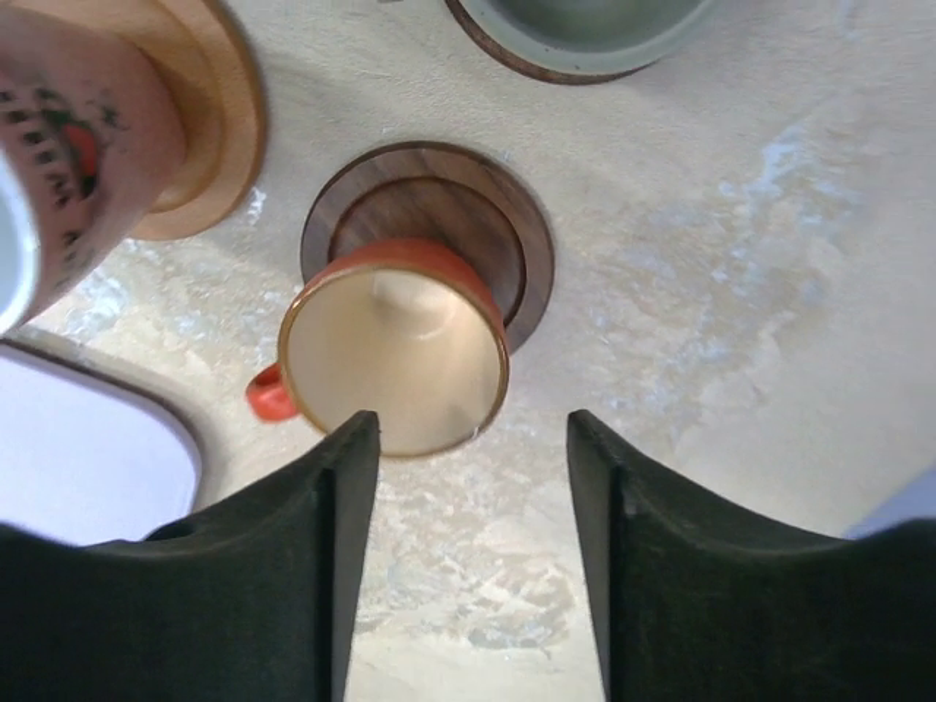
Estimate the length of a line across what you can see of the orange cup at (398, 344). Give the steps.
True size ≈ 6.2 cm
Edge pixels: (287, 313), (508, 376)
Apparent size = √((508 − 287)² + (376 − 313)²) = 230 px
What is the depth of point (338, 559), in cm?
11.0
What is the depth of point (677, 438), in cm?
24.8
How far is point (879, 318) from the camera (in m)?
0.217
